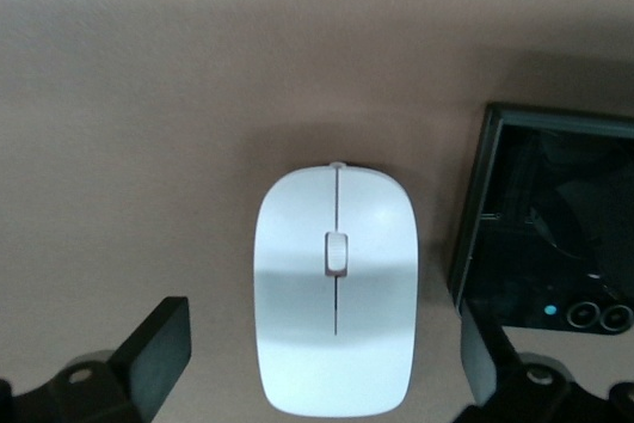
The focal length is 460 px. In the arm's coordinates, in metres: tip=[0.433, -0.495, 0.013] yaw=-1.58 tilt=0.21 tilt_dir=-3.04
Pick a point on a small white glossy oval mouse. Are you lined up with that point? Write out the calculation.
Small white glossy oval mouse: pixel (337, 302)
Going straight down, the gripper lands at: (325, 324)
Gap right in the image ≈ 0.004 m
Gap up in the image ≈ 0.013 m
Image right, in the arm's axes = (cos(yaw), sin(yaw)) = (cos(-1.58), sin(-1.58)) = (-0.009, -1.000)
Image up, in the arm's axes = (-sin(yaw), cos(yaw)) = (1.000, -0.009)
Move = gap right × image right + gap up × image up = 0.004 × (-0.009, -1.000) + 0.013 × (1.000, -0.009) = (0.013, -0.004) m
New position = tip + move = (0.433, -0.495) + (0.013, -0.004) = (0.446, -0.499) m
Distance to move = √(0.013² + (-0.004)²) = 0.014 m
Lined up (within 0.02 m)? 0.014 < 0.02, so yes
